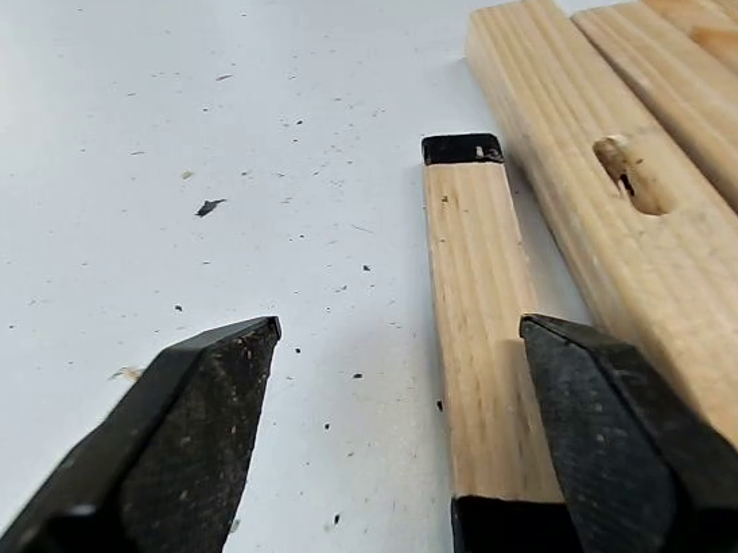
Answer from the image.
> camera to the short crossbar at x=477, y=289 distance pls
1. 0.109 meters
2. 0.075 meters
1.
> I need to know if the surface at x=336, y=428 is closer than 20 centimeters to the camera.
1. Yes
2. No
1.
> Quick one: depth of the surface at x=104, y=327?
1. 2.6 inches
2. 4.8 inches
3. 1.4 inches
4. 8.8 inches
2.
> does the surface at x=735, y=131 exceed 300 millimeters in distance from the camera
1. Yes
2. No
2.
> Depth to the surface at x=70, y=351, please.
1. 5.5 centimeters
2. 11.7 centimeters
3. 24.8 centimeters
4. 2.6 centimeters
2.
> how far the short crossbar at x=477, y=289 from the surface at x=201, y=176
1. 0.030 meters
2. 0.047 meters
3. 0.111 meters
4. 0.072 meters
3.
